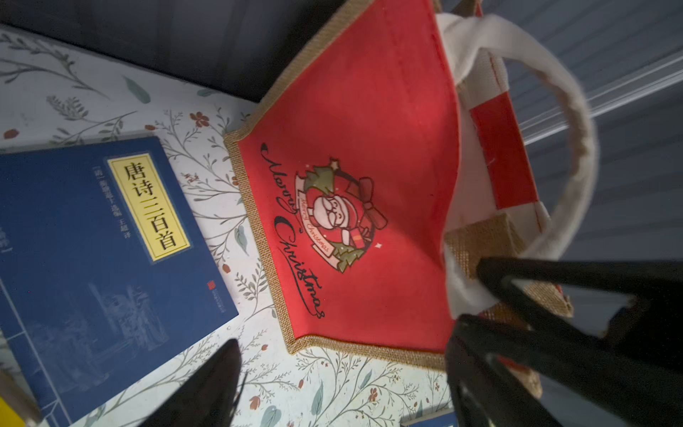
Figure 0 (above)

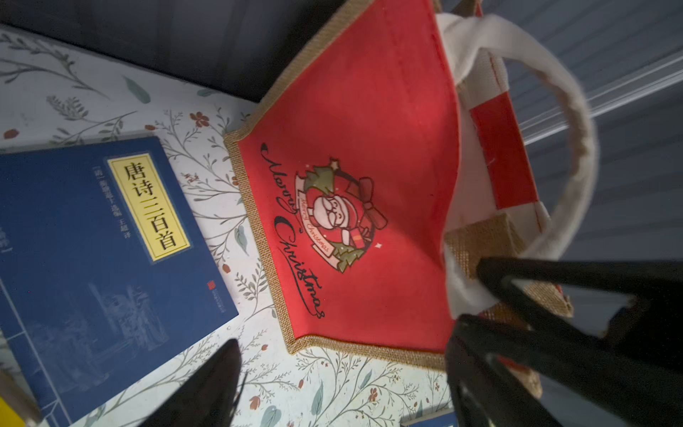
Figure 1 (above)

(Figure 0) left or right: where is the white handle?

right

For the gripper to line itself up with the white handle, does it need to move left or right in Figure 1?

right

